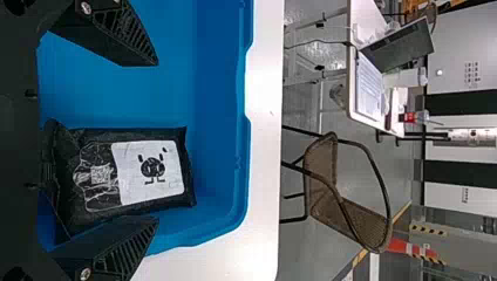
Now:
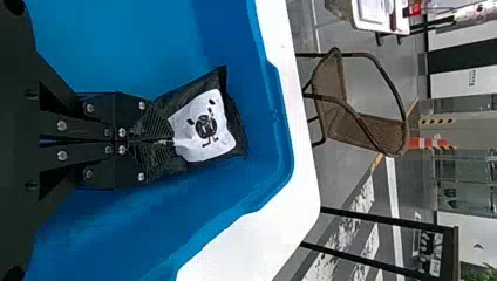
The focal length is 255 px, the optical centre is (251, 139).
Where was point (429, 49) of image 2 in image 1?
[426, 158]
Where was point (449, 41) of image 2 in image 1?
[445, 155]
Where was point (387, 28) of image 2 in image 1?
[381, 126]
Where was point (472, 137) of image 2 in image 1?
[463, 256]
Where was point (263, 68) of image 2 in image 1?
[237, 119]
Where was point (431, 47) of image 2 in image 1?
[428, 156]
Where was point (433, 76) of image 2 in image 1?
[427, 184]
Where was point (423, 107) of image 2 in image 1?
[416, 212]
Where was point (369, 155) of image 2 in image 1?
[353, 247]
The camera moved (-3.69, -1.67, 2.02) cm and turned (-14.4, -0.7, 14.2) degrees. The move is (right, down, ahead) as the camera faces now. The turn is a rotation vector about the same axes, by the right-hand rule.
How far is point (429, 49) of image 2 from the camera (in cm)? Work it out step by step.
Same point in image 1: (426, 158)
Lens distortion: small
Without the rotation = (426, 158) rotated by (14.4, 0.7, -14.2) degrees = (428, 48)
Disparity in x = 428 - 429 = -1 px, too small to triangulate
Depth ≈ 699.9 cm
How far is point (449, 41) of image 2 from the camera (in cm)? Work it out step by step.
Same point in image 1: (445, 155)
Lens distortion: small
Without the rotation = (445, 155) rotated by (14.4, 0.7, -14.2) degrees = (448, 39)
Disparity in y = 39 - 41 = -2 px, too small to triangulate
Depth ≈ 674.6 cm
